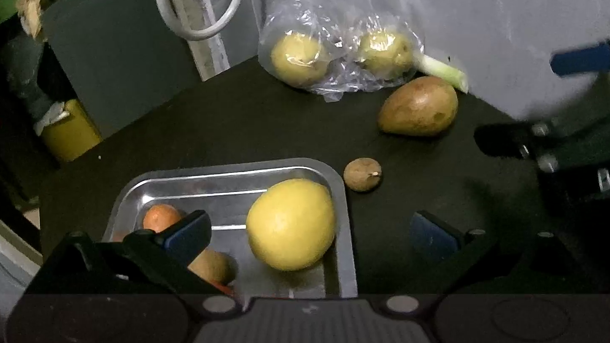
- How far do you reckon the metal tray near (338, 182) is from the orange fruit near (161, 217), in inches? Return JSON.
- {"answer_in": 5.5}
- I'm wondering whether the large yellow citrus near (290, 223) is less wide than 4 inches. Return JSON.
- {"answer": true}
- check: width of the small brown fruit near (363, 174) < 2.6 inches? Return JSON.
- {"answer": true}
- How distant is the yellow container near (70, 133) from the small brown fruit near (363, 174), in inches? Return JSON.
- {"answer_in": 60.0}
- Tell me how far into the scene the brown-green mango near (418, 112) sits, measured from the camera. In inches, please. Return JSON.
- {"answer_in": 9.8}
